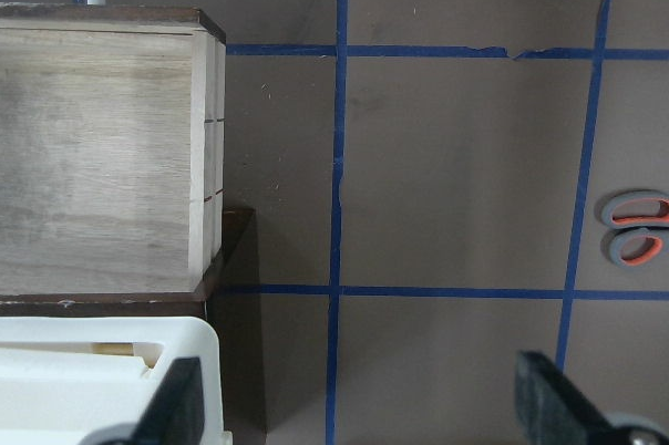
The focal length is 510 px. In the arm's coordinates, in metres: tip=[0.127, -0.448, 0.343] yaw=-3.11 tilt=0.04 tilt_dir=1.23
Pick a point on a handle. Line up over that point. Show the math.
Handle: pixel (626, 200)
Going straight down, the gripper lands at: (336, 190)
Gap right in the picture ~ 0.281 m
Gap up in the picture ~ -0.016 m
Picture right, in the arm's axes = (cos(yaw), sin(yaw)) = (cos(-3.11), sin(-3.11)) = (-1.000, -0.032)
Picture up, in the arm's axes = (-sin(yaw), cos(yaw)) = (0.032, -1.000)
Move = gap right * picture right + gap up * picture up = 0.281 * (-1.000, -0.032) + (-0.016) * (0.032, -1.000) = (-0.282, 0.007) m
Goal = tip + move = (0.127, -0.448) + (-0.282, 0.007) = (-0.155, -0.441) m
Length of the move = sqrt((-0.282)**2 + 0.007**2) = 0.282 m
Lined up already (within 0.02 m)? 0.282 >= 0.02, so no
